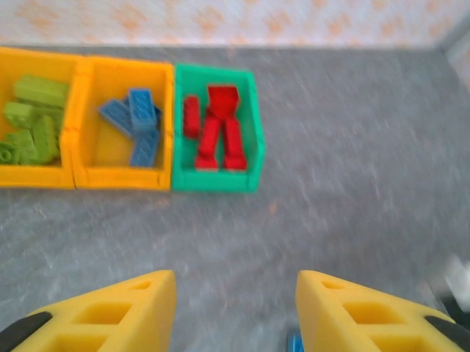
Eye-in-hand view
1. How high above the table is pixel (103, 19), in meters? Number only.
0.034
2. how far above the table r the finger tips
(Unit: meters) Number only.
0.304
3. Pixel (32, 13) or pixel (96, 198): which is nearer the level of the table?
pixel (96, 198)
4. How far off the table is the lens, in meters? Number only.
0.401
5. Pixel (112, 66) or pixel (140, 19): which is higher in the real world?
pixel (112, 66)
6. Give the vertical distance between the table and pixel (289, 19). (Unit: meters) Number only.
0.045
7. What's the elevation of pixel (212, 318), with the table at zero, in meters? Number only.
0.000
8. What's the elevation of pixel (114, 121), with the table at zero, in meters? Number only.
0.027
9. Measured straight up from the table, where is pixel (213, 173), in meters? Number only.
0.048
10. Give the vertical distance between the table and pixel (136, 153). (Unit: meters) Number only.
0.027
